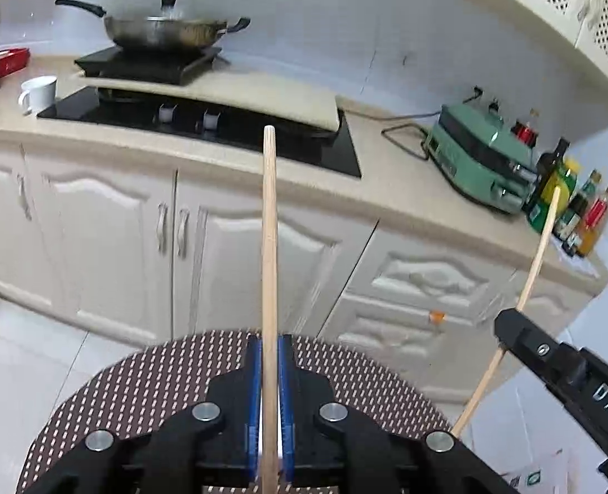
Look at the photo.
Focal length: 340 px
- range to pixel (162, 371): 36.4 cm.
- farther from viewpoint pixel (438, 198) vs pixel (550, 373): Pixel (438, 198).
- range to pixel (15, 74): 78.5 cm.
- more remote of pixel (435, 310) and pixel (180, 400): Pixel (435, 310).
